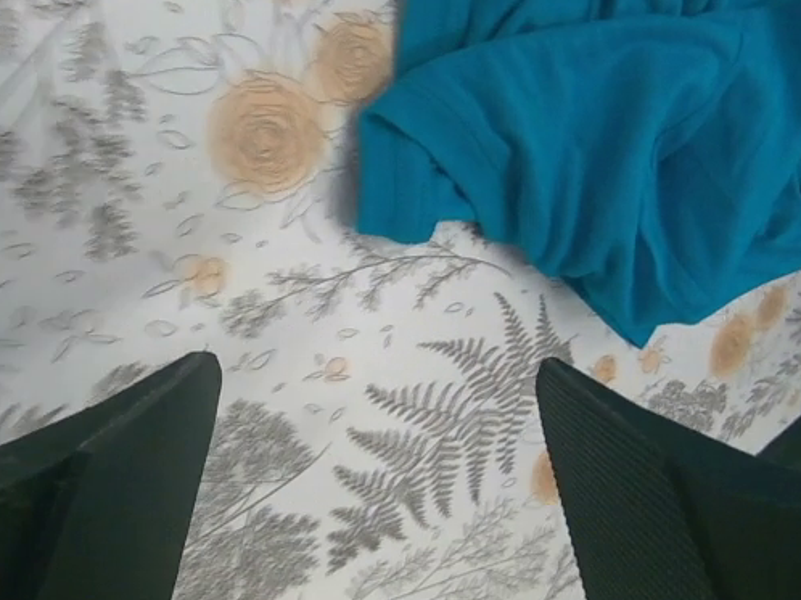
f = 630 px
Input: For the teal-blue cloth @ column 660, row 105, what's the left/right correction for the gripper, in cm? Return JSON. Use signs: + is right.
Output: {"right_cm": 10.1}
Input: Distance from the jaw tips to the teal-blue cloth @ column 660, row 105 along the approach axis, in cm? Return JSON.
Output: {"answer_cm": 11.2}
